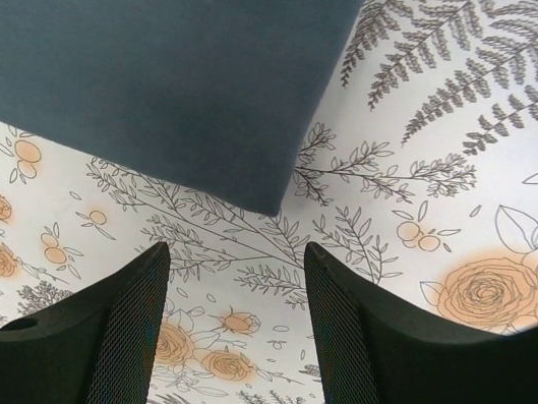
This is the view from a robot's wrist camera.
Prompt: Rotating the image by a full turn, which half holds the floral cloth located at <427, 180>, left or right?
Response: right

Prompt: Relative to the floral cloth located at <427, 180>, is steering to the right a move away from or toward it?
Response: toward

